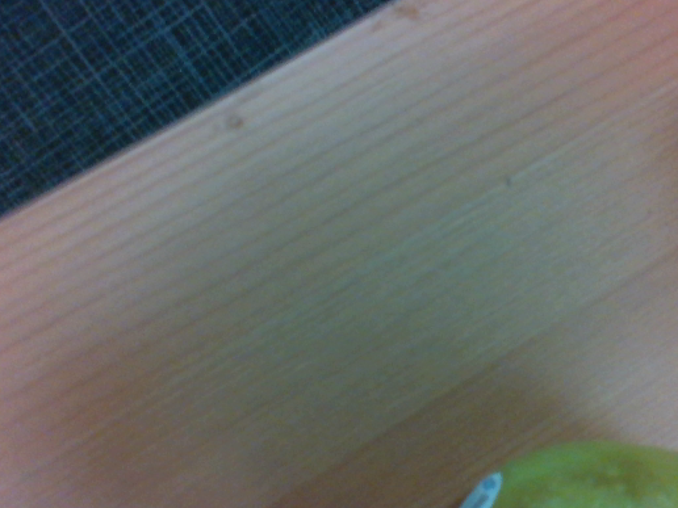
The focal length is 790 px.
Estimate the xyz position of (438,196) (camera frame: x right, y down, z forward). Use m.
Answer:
(0.014, -0.008, 0.109)

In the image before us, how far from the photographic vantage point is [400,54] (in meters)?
0.108

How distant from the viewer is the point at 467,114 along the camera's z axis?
0.357 feet

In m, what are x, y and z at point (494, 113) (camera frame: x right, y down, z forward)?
(0.021, -0.019, 0.109)

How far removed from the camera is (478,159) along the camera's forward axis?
10.9 centimetres

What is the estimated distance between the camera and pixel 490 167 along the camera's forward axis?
0.109 meters

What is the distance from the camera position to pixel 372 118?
10.7 centimetres

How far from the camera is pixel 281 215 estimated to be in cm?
10.7

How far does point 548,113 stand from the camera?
110 millimetres

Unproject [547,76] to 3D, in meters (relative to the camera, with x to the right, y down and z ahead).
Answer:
(0.029, -0.025, 0.110)

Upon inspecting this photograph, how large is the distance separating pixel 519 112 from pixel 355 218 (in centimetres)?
2.7

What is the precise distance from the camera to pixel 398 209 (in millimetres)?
108

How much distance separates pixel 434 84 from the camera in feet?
0.355
